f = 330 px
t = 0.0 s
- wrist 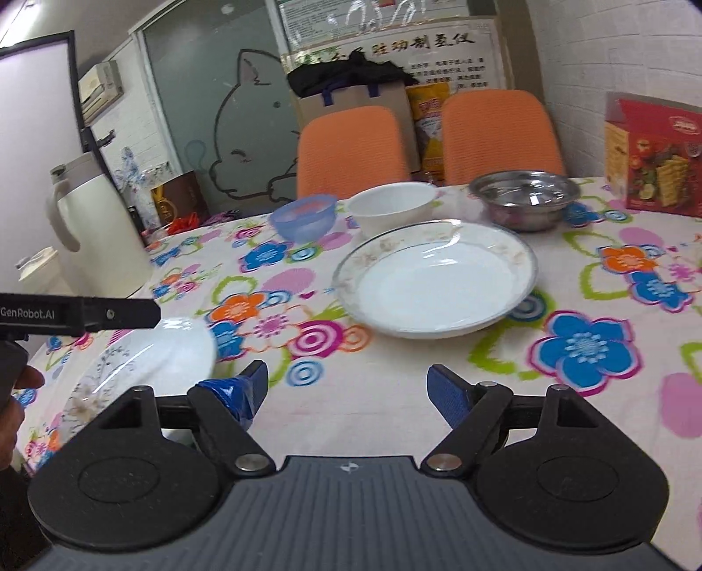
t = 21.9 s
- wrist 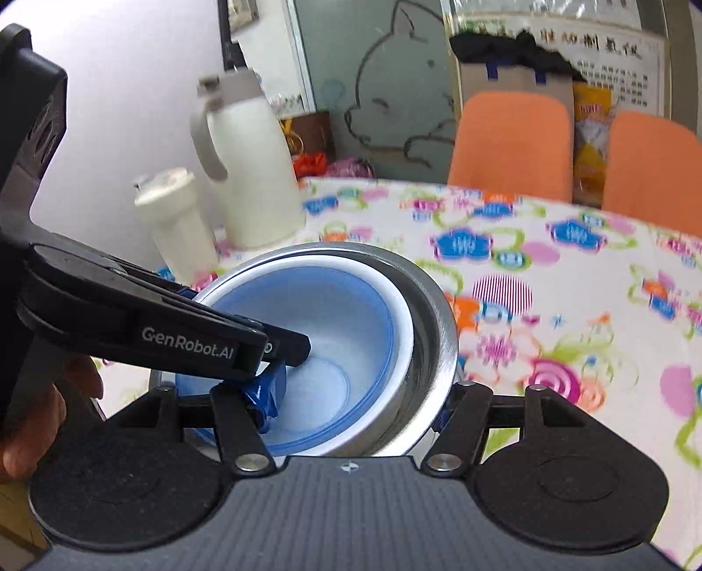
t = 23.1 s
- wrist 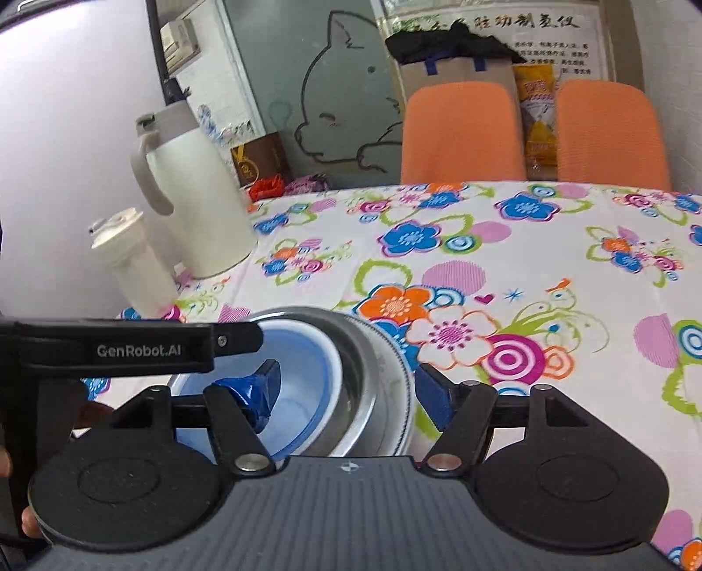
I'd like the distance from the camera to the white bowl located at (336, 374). 154 mm
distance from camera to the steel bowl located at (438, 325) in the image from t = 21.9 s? 123 mm
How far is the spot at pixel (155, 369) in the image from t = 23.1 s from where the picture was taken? 94 mm
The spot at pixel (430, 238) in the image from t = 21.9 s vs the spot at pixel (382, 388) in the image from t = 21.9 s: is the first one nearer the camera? no
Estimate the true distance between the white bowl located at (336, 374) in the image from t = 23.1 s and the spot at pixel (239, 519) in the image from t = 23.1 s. 114 mm
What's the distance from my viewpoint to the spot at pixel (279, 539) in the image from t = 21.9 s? 37 mm
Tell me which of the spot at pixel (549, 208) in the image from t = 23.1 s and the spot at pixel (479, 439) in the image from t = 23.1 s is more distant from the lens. the spot at pixel (549, 208) in the image from t = 23.1 s
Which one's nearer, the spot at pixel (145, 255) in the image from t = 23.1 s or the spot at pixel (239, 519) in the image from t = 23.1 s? the spot at pixel (239, 519) in the image from t = 23.1 s
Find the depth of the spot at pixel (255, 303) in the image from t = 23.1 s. 355 mm
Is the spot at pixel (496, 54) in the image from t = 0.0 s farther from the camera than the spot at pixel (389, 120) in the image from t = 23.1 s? no
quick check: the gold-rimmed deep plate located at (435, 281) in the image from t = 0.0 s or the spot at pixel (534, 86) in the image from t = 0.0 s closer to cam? the gold-rimmed deep plate located at (435, 281) in the image from t = 0.0 s
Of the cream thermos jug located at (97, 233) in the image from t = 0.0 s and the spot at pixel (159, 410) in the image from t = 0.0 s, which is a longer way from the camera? the cream thermos jug located at (97, 233) in the image from t = 0.0 s
